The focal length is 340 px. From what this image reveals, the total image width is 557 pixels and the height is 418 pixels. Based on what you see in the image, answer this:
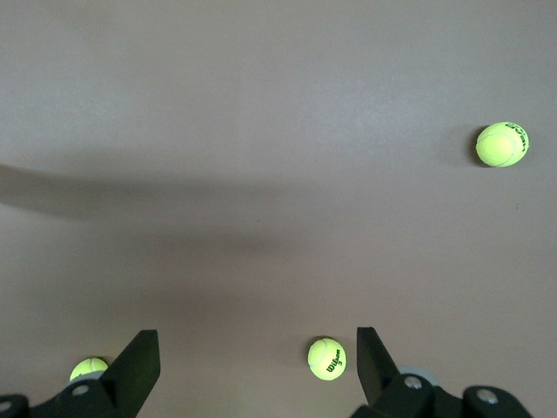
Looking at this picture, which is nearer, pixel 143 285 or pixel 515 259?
pixel 515 259

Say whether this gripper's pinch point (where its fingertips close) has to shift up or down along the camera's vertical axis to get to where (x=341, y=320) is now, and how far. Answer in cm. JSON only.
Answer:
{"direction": "down", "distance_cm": 14.4}

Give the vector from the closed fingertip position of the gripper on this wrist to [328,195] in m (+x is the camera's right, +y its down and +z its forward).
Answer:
(0.093, -0.085, 0.416)

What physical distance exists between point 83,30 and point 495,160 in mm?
694

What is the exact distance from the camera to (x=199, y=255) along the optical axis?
624 millimetres

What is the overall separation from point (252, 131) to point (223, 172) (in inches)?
3.45

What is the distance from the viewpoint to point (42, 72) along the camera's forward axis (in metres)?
0.58

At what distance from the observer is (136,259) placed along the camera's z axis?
2.091 feet

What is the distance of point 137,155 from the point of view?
23.48 inches

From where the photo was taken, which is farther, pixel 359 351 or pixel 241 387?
pixel 241 387

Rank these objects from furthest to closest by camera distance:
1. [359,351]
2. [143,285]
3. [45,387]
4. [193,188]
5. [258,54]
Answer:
[45,387] → [143,285] → [193,188] → [258,54] → [359,351]

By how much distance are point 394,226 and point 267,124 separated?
27.9cm

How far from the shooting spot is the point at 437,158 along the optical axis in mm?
551

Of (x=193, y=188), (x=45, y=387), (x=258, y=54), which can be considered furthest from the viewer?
(x=45, y=387)

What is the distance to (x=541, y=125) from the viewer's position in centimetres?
52.7

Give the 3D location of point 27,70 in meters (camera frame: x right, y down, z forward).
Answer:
(-0.442, -0.243, 0.582)

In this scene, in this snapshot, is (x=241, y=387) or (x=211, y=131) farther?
(x=241, y=387)

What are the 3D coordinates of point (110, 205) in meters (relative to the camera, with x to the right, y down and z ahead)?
(-0.313, -0.008, 0.620)

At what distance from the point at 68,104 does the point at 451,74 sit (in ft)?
2.12

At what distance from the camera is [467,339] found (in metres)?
0.61

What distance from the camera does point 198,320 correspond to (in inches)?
25.63

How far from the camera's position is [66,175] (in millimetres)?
616

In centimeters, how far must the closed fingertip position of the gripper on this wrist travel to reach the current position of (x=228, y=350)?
54.7

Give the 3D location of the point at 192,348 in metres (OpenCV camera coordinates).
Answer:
(-0.174, 0.274, 0.665)

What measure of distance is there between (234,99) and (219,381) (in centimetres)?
54.4

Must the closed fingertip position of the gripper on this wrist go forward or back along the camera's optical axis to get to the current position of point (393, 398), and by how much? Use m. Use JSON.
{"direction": "back", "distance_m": 0.065}

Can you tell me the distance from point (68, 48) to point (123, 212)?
293mm
